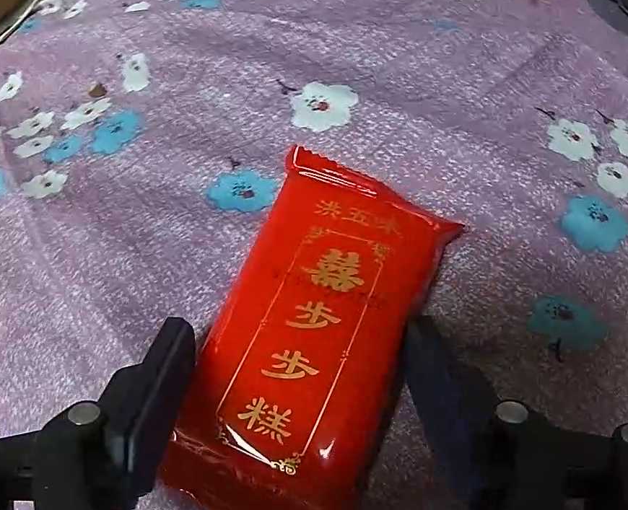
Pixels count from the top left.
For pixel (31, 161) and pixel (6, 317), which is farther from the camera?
Of the pair pixel (31, 161) and pixel (6, 317), the one farther out is pixel (31, 161).
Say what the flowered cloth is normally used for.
It is normally used to cover and protect a surface such as a table.
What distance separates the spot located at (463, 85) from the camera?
Looking through the camera, the spot located at (463, 85) is about 16.8 centimetres away.
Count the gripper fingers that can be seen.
There are two gripper fingers in view.
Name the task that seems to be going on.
Picking up a red packet
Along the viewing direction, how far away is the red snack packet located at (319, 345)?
From the viewpoint of this photo, the red snack packet located at (319, 345) is 11.4 centimetres away.
